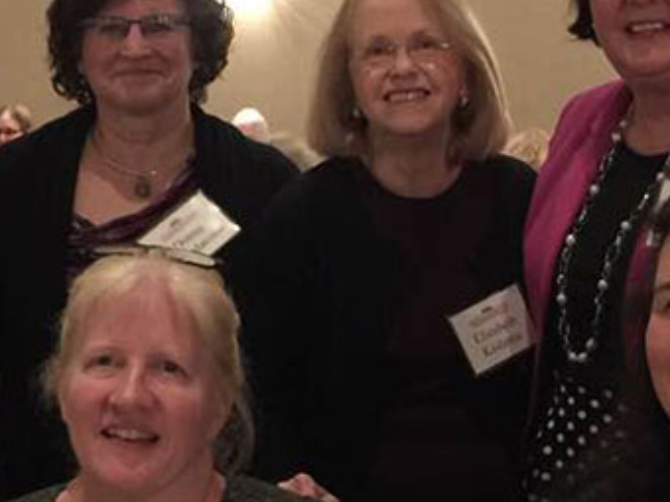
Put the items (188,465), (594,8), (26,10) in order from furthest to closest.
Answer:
1. (26,10)
2. (594,8)
3. (188,465)

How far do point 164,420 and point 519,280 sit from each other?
2.81 feet

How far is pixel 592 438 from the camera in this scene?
93.4 inches

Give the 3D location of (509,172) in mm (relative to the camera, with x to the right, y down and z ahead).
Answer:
(282, -127, 2637)

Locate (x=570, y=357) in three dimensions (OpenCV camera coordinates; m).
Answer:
(0.35, 0.16, 2.38)

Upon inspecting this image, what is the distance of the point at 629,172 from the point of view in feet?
7.95

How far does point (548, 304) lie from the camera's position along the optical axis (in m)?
2.43

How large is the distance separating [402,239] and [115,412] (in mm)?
805

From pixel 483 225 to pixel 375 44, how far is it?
34 centimetres

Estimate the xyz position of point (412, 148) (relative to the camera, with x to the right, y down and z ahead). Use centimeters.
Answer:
(12, -16, 259)

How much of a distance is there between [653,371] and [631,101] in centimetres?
88

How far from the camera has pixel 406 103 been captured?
100 inches

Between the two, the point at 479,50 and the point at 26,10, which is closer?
the point at 479,50

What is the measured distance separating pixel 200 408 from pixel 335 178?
0.77m

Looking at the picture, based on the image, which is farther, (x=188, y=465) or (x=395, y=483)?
(x=395, y=483)

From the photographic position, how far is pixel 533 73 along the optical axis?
8.68 meters

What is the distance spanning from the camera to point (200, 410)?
1.91 m

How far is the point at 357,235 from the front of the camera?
254 centimetres

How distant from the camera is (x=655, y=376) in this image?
1711mm

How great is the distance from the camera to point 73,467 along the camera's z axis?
106 inches

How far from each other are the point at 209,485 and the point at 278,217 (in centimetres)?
74

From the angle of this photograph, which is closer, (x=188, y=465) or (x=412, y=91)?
(x=188, y=465)

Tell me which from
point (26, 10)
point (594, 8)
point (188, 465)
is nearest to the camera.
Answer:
point (188, 465)
